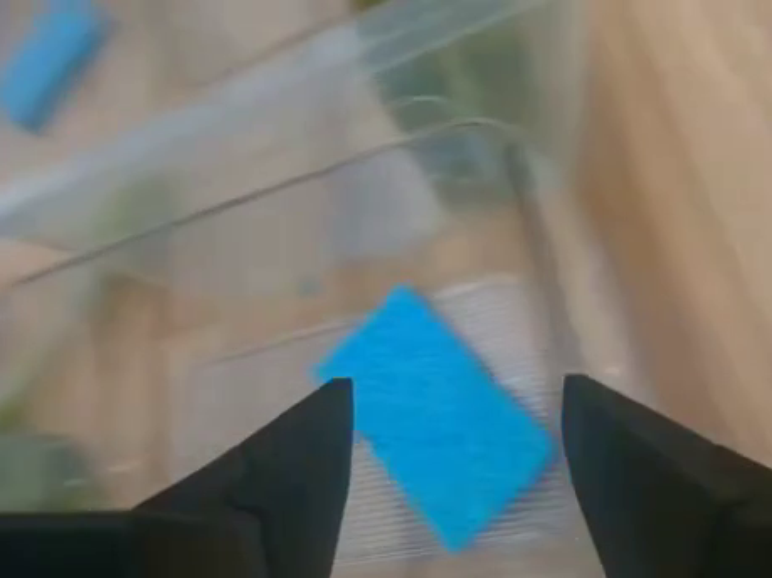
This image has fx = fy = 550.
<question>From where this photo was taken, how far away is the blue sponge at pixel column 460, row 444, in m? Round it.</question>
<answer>~0.23 meters</answer>
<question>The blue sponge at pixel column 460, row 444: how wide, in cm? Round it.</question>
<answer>~6 centimeters</answer>
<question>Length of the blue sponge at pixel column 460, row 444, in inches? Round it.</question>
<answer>~4 inches</answer>
